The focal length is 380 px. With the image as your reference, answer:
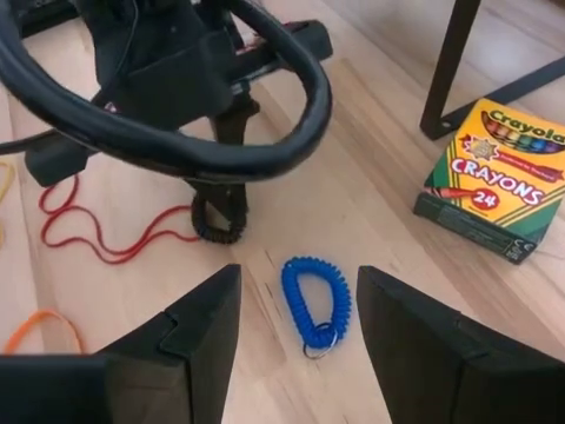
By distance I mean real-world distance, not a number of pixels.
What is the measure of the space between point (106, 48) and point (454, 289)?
0.23m

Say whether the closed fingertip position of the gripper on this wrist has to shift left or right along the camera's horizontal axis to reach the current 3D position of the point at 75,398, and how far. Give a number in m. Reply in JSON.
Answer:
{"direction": "left", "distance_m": 0.025}

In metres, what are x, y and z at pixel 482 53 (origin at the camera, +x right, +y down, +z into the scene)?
(0.176, -0.140, 0.341)

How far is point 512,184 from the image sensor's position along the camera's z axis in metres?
0.24

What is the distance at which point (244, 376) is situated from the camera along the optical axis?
0.726 feet

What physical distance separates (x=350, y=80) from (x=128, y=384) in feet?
1.12

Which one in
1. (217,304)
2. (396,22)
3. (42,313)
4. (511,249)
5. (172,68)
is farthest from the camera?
(396,22)

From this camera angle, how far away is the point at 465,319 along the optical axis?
0.07 metres

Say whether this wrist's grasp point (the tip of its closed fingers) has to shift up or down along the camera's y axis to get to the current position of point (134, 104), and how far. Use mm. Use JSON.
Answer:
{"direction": "up", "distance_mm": 66}

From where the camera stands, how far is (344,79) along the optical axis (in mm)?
343

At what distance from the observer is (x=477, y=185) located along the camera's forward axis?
240mm

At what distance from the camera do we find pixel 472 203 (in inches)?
9.19

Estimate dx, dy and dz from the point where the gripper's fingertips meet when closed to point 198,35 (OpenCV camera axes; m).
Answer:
(-0.041, -0.090, 0.044)

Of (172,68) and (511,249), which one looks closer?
(172,68)

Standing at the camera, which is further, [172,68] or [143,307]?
[143,307]

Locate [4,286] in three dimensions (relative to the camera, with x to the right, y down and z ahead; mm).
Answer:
(-204, 55, 270)

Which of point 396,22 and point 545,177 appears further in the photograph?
point 396,22

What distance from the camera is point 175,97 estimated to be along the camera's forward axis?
164mm

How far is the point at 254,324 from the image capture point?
237mm

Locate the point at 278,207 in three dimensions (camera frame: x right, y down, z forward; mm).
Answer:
(-3, -3, 279)

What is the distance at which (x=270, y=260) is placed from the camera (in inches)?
10.16

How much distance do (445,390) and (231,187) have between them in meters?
0.20

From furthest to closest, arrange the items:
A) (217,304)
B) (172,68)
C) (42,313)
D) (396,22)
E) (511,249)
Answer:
(396,22) → (42,313) → (511,249) → (172,68) → (217,304)

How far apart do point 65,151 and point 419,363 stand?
0.651 ft

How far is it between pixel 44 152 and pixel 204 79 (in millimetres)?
103

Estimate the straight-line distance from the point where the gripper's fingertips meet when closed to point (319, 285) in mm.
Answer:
140

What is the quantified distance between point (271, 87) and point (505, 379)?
0.33m
